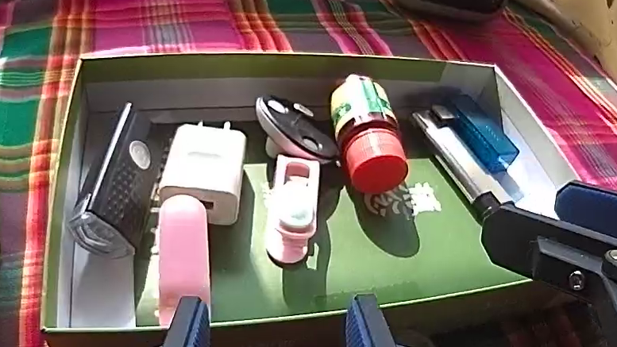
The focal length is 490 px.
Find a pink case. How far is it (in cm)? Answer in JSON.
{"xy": [185, 260], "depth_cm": 16.7}
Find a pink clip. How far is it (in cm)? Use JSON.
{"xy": [292, 210], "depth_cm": 19.0}
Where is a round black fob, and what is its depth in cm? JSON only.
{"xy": [290, 125], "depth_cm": 22.8}
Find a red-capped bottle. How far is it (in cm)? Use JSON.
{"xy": [364, 134], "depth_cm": 22.1}
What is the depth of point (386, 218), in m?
0.224
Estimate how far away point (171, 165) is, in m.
0.201
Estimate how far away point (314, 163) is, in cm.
21.3
